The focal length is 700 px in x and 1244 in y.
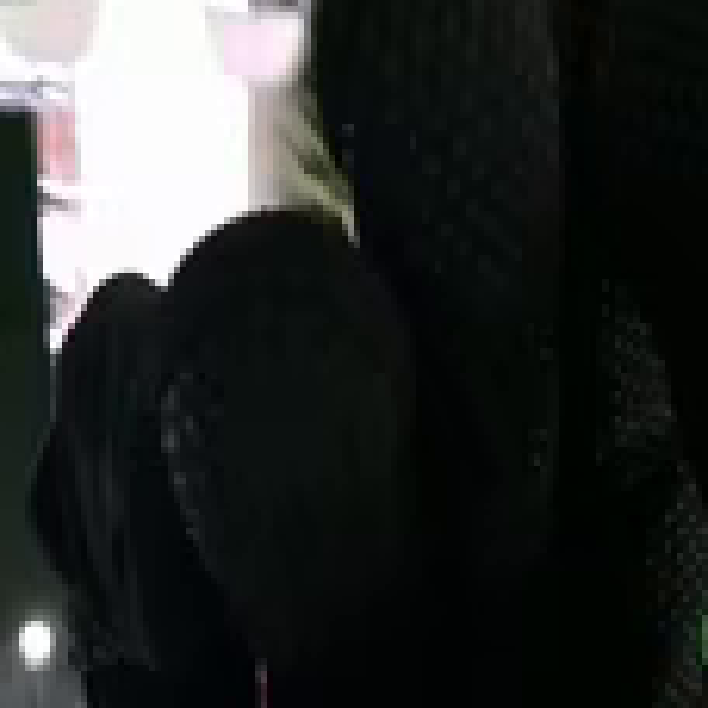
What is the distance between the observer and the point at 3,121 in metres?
0.866

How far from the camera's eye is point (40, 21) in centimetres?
289.2

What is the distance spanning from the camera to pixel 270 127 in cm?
327.6

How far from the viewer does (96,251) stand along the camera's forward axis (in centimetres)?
381.0

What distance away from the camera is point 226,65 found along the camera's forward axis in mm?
3067

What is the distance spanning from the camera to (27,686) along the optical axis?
4.188 meters

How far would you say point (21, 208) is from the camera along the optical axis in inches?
34.86

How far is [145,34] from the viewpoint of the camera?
3.486 metres

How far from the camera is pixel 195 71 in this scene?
131.54 inches
